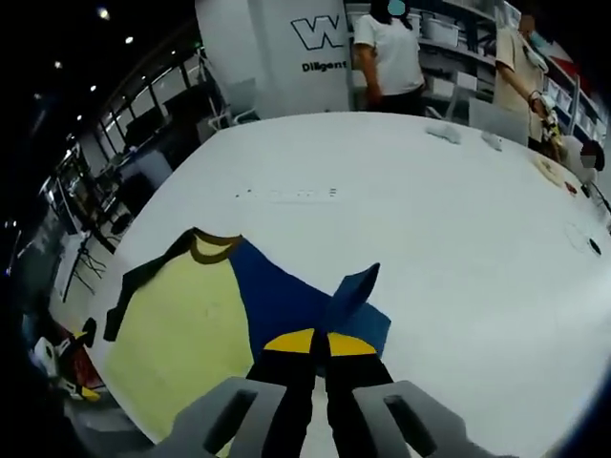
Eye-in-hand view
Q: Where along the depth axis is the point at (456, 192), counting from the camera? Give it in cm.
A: 36.5 cm
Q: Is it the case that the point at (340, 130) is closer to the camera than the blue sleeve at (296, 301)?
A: no
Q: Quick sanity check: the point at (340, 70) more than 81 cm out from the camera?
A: yes
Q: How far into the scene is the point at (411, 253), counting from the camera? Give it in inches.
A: 11.5 in
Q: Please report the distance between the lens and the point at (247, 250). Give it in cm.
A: 33.8 cm
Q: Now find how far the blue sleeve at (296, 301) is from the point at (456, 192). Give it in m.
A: 0.404 m
